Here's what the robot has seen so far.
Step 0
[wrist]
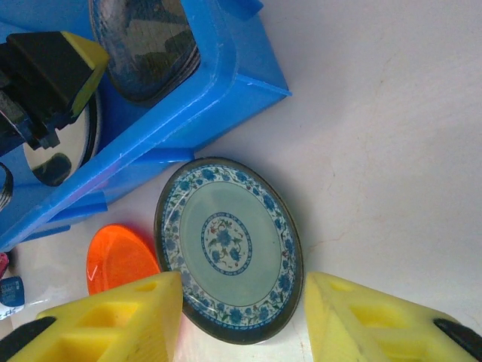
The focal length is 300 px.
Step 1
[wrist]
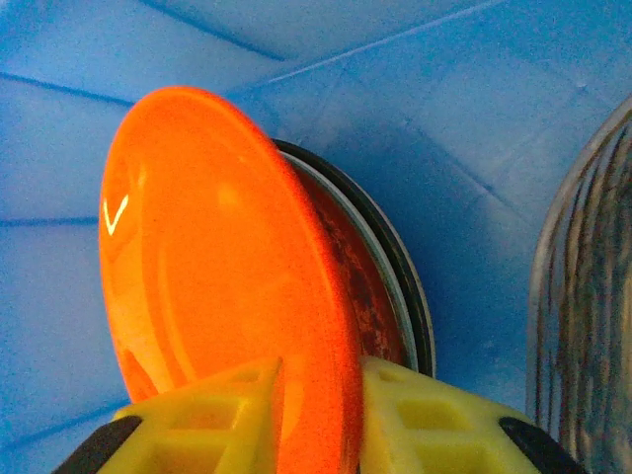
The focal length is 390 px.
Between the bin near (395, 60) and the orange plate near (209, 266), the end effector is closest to the orange plate.
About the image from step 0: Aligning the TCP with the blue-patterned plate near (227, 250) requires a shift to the left.
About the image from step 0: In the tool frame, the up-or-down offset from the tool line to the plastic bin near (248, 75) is 5.2 cm up.
